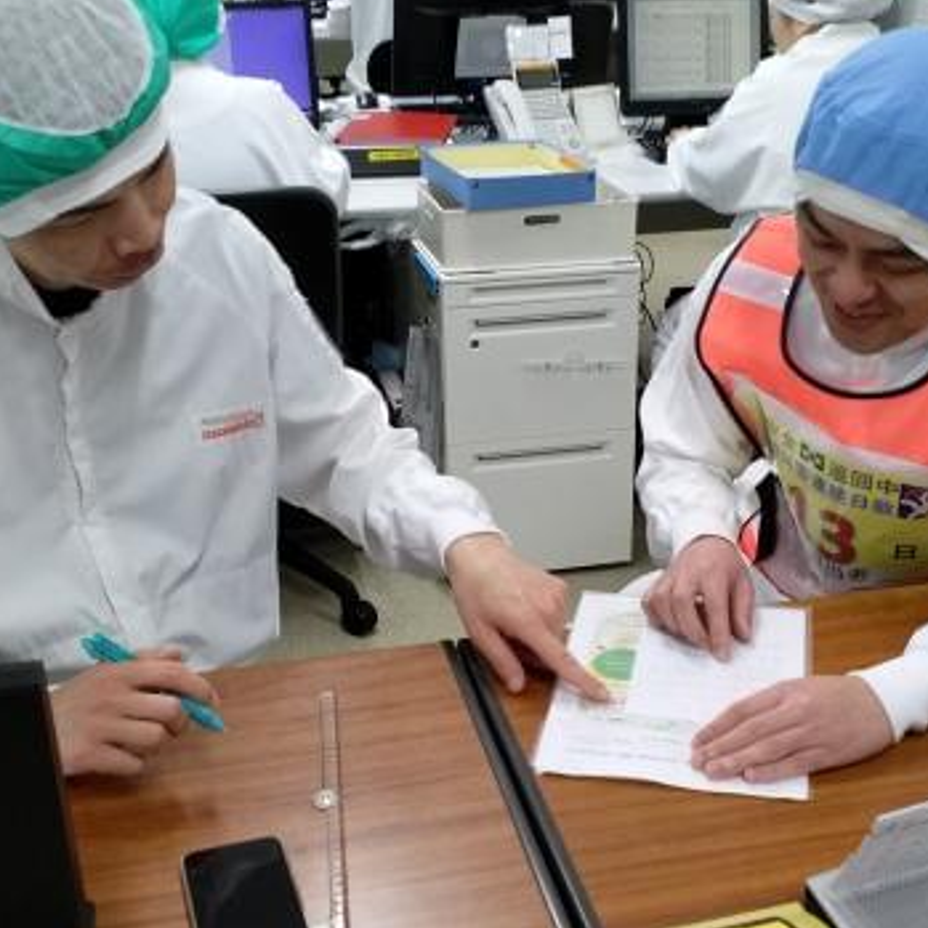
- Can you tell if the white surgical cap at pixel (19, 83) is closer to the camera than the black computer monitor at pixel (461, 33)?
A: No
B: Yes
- B
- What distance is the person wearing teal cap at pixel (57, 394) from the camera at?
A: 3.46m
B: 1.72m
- B
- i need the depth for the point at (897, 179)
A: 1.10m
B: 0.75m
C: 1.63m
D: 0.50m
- C
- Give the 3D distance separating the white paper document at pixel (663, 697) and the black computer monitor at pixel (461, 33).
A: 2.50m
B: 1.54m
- A
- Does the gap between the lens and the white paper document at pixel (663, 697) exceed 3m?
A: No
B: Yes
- A
